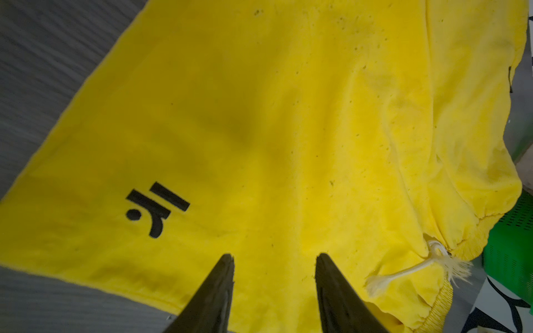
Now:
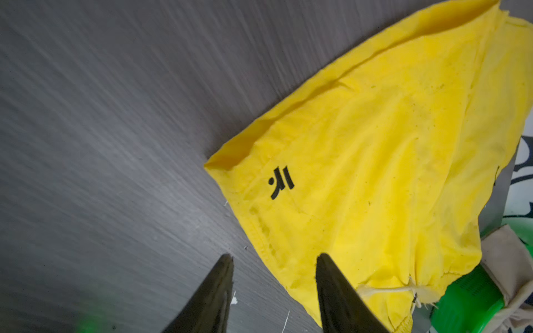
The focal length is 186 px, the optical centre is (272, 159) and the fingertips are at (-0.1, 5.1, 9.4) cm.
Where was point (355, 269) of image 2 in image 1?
[352, 265]
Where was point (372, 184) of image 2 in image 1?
[325, 156]
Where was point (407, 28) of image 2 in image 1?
out of view
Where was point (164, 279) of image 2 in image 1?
out of view
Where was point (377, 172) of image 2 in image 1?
[326, 136]
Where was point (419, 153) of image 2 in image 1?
[376, 87]
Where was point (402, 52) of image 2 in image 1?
out of view
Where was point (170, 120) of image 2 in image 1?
out of view
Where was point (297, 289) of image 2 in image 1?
[261, 330]
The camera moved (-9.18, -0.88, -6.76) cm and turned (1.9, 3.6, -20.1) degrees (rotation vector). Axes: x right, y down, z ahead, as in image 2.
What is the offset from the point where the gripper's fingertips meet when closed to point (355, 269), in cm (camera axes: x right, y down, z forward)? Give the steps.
Match in image 1: (352, 265)
Lens distortion: small
Without the rotation = (352, 265) rotated by (-1.9, -3.6, 20.1) degrees = (298, 290)
Disparity in x = 298 - 355 = -57 px
Pixels from centre = 298 - 272 = 26 px
Depth = (focal length × move right - pixels from centre × move ahead) / disparity = (186 × (-9.18) - 26 × (-6.76)) / (-57) = (-1707.48 - (-175.76)) / (-57) = -1531.72 / (-57) = 26.9 cm
Right of the camera ≈ 12.0 cm
Down from the camera ≈ 14.9 cm
From the fingertips = (right, down, depth) - fingertips = (12.0, 14.9, 26.9) - (-0.1, 5.1, 9.4) = (12.1, 9.8, 17.5) cm
Between the fingers? no
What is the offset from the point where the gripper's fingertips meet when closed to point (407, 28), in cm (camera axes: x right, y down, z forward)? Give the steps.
Match in image 1: out of view, so can't triangulate
Estimated depth ≈ 17.4 cm
Right of the camera ≈ 12.7 cm
Down from the camera ≈ -11.5 cm
From the fingertips = (right, down, depth) - fingertips = (12.7, -11.5, 17.4) - (-0.1, 5.1, 9.4) = (12.8, -16.6, 8.0) cm
Between the fingers? no
